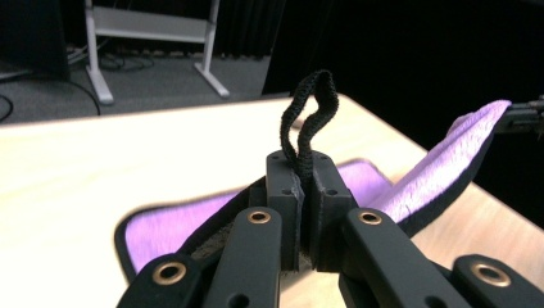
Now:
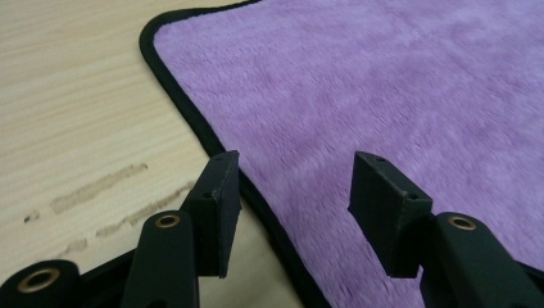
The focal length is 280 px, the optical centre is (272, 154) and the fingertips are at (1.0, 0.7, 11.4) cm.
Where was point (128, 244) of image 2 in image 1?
out of view
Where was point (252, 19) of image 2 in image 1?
[201, 215]
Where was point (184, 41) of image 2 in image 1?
[148, 234]
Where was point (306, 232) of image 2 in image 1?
out of view
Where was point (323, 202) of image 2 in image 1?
out of view
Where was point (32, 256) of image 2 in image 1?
out of view
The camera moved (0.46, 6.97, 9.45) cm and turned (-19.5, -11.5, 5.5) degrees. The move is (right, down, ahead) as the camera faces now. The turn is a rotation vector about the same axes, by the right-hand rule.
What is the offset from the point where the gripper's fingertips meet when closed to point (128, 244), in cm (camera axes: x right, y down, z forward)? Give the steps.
Match in image 1: out of view, so can't triangulate
Depth: about 12.4 cm
Right of the camera = (x - centre x) * depth / focal length = (128 - 272) * 12.4 / 280 = -6.4 cm
Down from the camera = (y - centre y) * depth / focal length = (244 - 154) * 12.4 / 280 = 4.0 cm
From the fingertips = (right, down, depth) - fingertips = (-6.4, 4.0, 12.4) - (1.0, 0.7, 11.4) = (-7.4, 3.3, 1.0) cm
Between the fingers? no
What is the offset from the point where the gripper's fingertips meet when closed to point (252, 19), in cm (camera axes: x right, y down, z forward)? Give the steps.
Match in image 1: (201, 215)
Lens distortion: small
Corrected for the turn = (201, 215) rotated by (19.5, 11.5, -5.5) degrees = (261, 122)
Disparity in y = 122 - 19 = 103 px
Pixels from centre = 122 - 154 = -32 px
Depth = (focal length * move down - pixels from centre * move ahead) / disparity = (280 * 6.97 - (-32) * 9.45) / 103 = (1951.6 - (-302.4)) / 103 = 2254 / 103 = 21.9 cm
Right of the camera = (x - centre x) * depth / focal length = (252 - 272) * 21.9 / 280 = -1.6 cm
Down from the camera = (y - centre y) * depth / focal length = (19 - 154) * 21.9 / 280 = -10.6 cm
From the fingertips = (right, down, depth) - fingertips = (-1.6, -10.6, 21.9) - (1.0, 0.7, 11.4) = (-2.6, -11.3, 10.5) cm
Between the fingers? no
